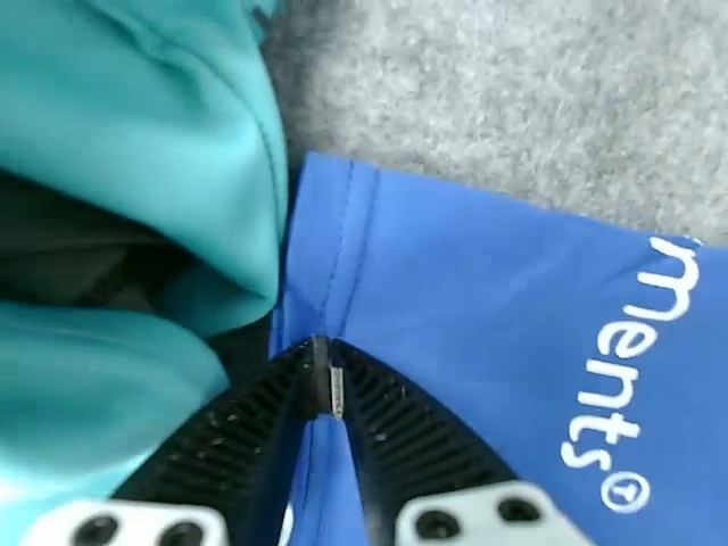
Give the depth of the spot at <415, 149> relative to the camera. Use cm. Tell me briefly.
Around 12.4 centimeters.

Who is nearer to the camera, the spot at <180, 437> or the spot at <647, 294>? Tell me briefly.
the spot at <180, 437>

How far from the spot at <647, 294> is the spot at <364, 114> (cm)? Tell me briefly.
8.5 centimeters or so.

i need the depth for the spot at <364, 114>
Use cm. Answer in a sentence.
The spot at <364, 114> sits about 12.2 centimeters away.

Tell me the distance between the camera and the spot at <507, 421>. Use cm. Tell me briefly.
Maybe 13.5 centimeters.

